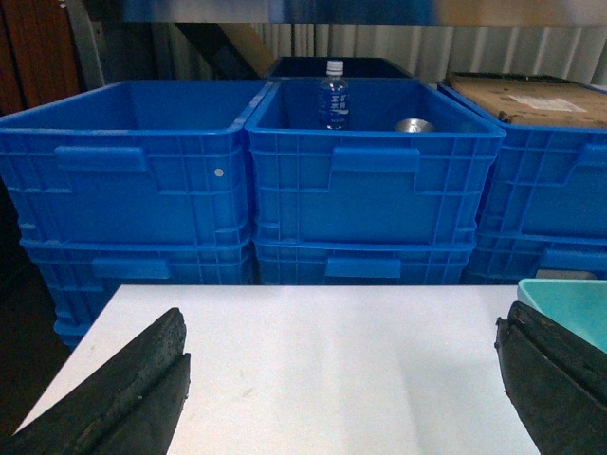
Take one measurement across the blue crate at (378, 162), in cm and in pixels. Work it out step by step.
Real span ≈ 29.7 cm
Edges: (254, 162), (492, 162)
Span in the image = 492 - 254 = 238 px
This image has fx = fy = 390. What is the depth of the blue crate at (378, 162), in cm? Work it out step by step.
Depth = focal length × real span / span in the image = 390 × 29.7 / 238 = 48.7 cm
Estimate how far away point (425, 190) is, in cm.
49.0
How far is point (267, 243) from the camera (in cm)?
52.5
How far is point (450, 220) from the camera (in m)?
0.515
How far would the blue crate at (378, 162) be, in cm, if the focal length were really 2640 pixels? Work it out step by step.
Depth = focal length × real span / span in the image = 2640 × 29.7 / 238 = 329.4 cm
